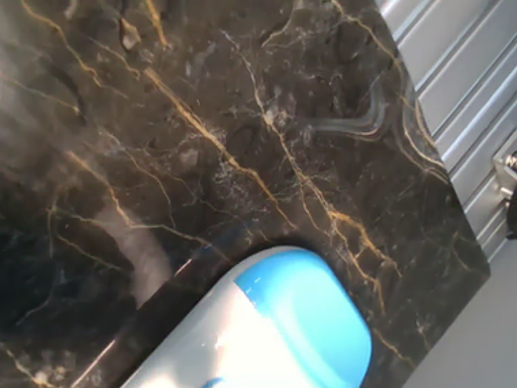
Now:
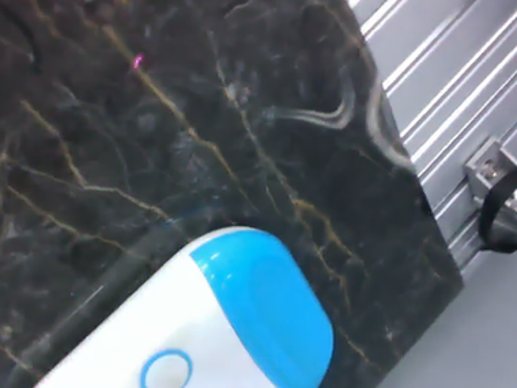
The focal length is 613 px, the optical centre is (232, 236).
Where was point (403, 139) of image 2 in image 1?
[433, 140]
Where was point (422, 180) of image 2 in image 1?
[451, 177]
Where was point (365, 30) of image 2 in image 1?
[397, 37]
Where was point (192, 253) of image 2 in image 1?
[236, 278]
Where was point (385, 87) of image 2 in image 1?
[416, 92]
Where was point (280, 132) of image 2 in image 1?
[316, 149]
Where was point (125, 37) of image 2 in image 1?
[167, 78]
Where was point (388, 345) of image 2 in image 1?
[419, 338]
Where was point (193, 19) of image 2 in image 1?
[232, 51]
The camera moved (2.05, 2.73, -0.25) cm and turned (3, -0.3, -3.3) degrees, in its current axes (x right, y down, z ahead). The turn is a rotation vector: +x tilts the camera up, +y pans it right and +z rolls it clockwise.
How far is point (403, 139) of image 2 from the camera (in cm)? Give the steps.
In image 1: (433, 140)
Lens distortion: small
Corrected for the turn = (433, 140) rotated by (-3, 0.3, 3.3) degrees = (440, 184)
Disparity in y = 184 − 139 = 45 px
Pixels from centre = 184 − 236 = -52 px
Depth = (focal length × move down − pixels from centre × move ahead) ÷ disparity = (613 × 2.73 − (-52) × (-0.25)) ÷ 45 = (1673.49 − 13) ÷ 45 = 1660.49 ÷ 45 = 36.9 cm
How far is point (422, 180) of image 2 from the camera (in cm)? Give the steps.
In image 1: (451, 177)
Lens distortion: small
Corrected for the turn = (451, 177) rotated by (-3, 0.3, 3.3) degrees = (456, 222)
Disparity in y = 222 − 180 = 42 px
Pixels from centre = 222 − 236 = -14 px
Depth = (focal length × move down − pixels from centre × move ahead) ÷ disparity = (613 × 2.73 − (-14) × (-0.25)) ÷ 42 = (1673.49 − 3.5) ÷ 42 = 1669.99 ÷ 42 = 39.8 cm
